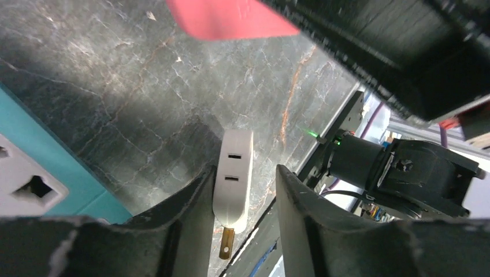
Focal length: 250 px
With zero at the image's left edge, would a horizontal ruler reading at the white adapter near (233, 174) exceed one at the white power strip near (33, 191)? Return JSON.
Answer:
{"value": "yes"}
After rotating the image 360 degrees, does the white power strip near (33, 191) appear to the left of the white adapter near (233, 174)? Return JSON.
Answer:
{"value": "yes"}
